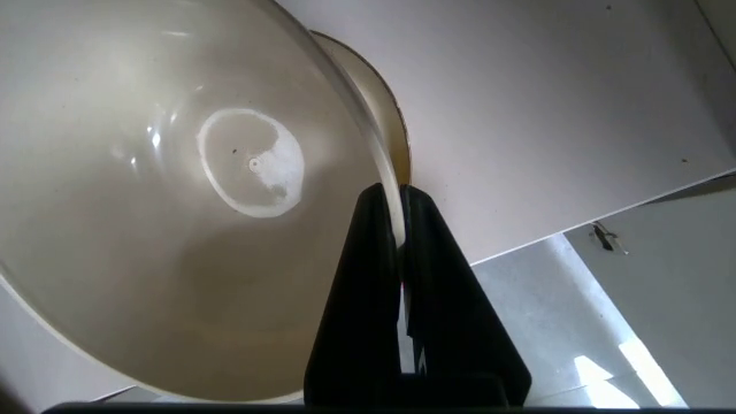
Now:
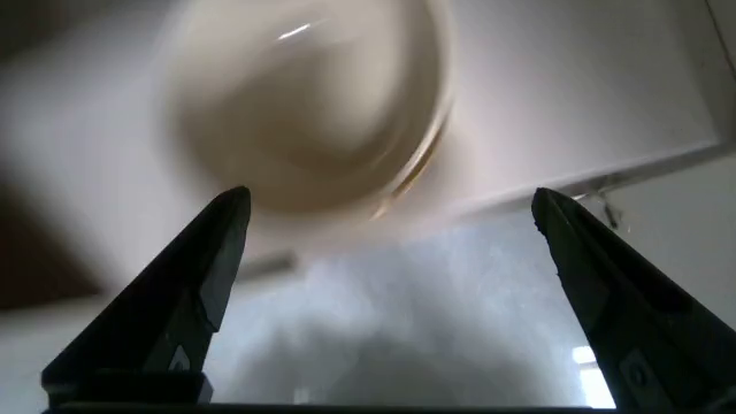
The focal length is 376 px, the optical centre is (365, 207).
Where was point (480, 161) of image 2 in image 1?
[458, 215]
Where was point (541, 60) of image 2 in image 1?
[515, 89]
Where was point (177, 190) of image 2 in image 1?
hidden
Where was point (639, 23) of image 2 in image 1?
[623, 37]
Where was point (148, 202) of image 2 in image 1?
hidden
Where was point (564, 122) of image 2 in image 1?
[552, 160]
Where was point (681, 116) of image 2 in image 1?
[688, 142]
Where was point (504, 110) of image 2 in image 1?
[479, 152]
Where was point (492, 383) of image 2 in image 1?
out of view
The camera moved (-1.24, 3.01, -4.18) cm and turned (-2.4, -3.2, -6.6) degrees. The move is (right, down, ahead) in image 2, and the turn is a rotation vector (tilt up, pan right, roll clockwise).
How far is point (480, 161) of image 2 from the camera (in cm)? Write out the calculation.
Match in image 1: (458, 215)
Lens distortion: small
With the camera's turn undone = (458, 215) rotated by (2.4, 3.2, 6.6) degrees = (480, 211)
Shift in y = 211 − 161 = 50 px
Pixels from centre = 211 − 207 = 4 px
Depth = (focal length × move down − pixels from centre × move ahead) / shift = (376 × 3.01 − 4 × (-4.18)) / 50 = (1131.76 − (-16.72)) / 50 = 1148.48 / 50 = 23.0 cm
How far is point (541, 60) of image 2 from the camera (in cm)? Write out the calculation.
Match in image 1: (515, 89)
Lens distortion: small
With the camera's turn undone = (515, 89) rotated by (2.4, 3.2, 6.6) degrees = (556, 88)
Shift in y = 88 − 60 = 28 px
Pixels from centre = 88 − 207 = -119 px
Depth = (focal length × move down − pixels from centre × move ahead) / shift = (376 × 3.01 − (-119) × (-4.18)) / 28 = (1131.76 − 497.42) / 28 = 634.34 / 28 = 22.7 cm
